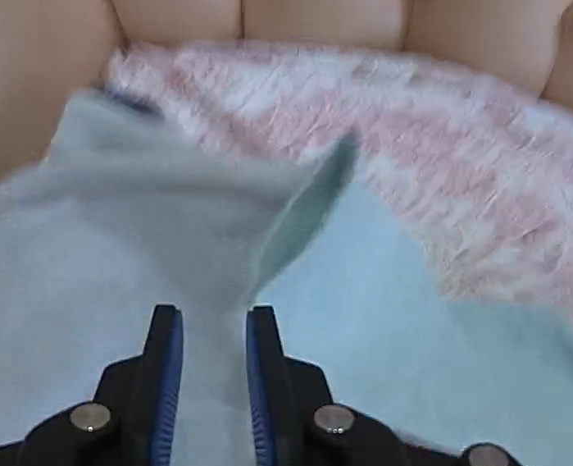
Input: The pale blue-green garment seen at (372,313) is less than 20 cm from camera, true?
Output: Nope.
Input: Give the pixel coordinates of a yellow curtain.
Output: The camera can't see the yellow curtain from here.
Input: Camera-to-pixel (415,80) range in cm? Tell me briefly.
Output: Somewhere near 39.3 cm.
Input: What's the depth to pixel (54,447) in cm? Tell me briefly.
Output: Close to 7.1 cm.
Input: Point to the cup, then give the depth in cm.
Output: I'd need a view that shows the cup, and this one doesn't.
